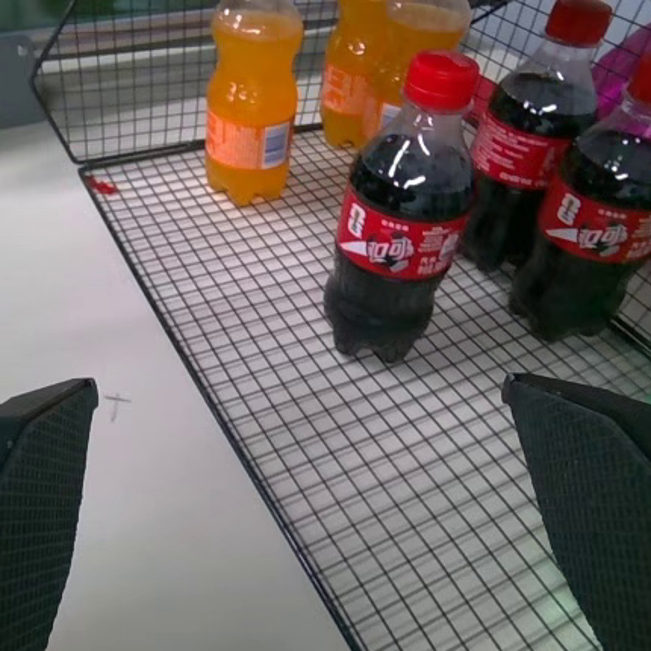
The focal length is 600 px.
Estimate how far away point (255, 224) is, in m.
0.427
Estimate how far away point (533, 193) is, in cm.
35.0
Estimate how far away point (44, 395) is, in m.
0.088
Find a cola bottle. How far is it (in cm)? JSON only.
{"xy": [409, 182], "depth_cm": 27.0}
